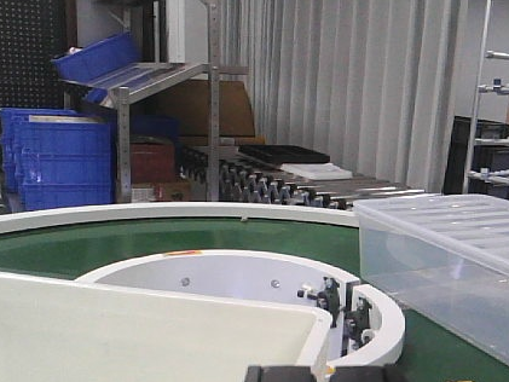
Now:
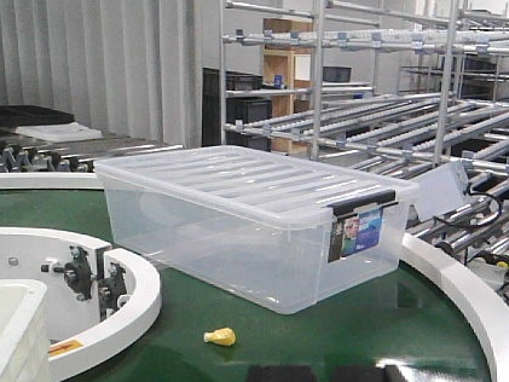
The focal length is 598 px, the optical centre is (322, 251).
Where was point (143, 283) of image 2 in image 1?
[388, 321]
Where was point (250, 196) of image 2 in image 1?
[504, 249]
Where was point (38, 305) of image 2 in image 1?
[326, 332]
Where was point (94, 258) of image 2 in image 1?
[344, 290]
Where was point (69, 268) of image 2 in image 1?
[321, 297]
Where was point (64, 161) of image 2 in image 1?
[319, 197]
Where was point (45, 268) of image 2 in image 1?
[300, 294]
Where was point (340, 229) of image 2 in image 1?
out of view
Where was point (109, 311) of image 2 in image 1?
[351, 342]
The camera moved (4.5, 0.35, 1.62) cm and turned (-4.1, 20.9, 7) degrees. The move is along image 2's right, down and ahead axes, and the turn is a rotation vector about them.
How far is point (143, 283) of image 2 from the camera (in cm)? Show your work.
Same point in image 1: (388, 321)
Lens distortion: small
Without the rotation = (388, 321) rotated by (4.1, -20.9, -7) degrees = (173, 284)
Parallax in x = 173 − 143 = 30 px
Pixels from centre = 173 − 322 = -149 px
Depth = (focal length × move right − pixels from centre × move ahead) / parallax = (598 × 4.5 − (-149) × 1.62) / 30 = (2691 − (-241.38)) / 30 = 2932.38 / 30 = 97.7 cm
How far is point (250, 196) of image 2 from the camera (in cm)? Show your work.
Same point in image 1: (504, 249)
Lens distortion: small
Without the rotation = (504, 249) rotated by (4.1, -20.9, -7) degrees = (277, 198)
Parallax in x = 277 − 250 = 27 px
Pixels from centre = 277 − 322 = -45 px
Depth = (focal length × move right − pixels from centre × move ahead) / parallax = (598 × 4.5 − (-45) × 1.62) / 27 = (2691 − (-72.9)) / 27 = 2763.9 / 27 = 102.4 cm
